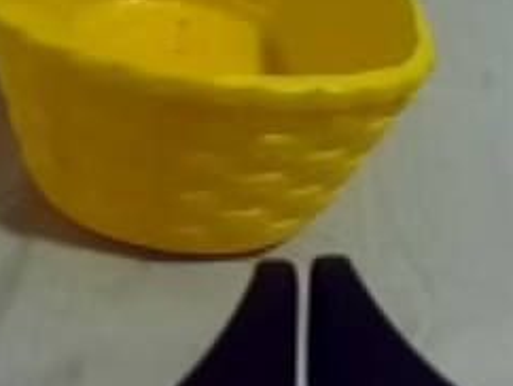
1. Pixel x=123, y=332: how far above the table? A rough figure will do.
0 inches
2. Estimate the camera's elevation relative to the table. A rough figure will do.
11 inches
